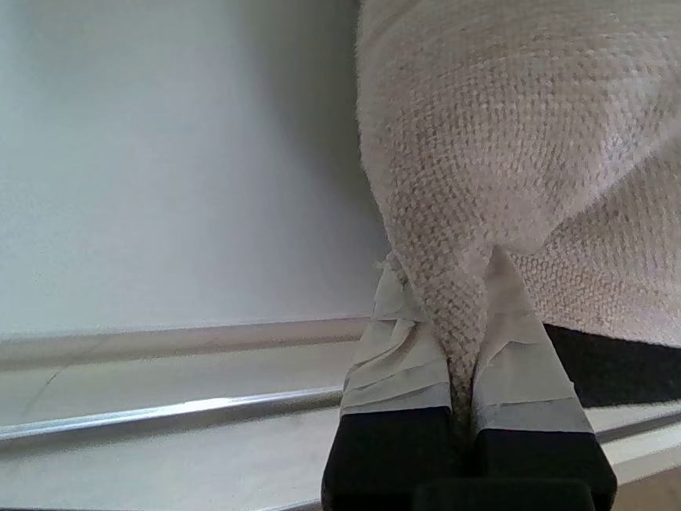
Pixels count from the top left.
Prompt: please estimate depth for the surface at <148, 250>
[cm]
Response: 19.0 cm

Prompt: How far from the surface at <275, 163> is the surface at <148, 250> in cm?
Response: 5.7 cm

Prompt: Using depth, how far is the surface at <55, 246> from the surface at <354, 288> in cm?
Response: 10.9 cm

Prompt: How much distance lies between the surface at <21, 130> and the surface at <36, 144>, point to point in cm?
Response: 0.6 cm

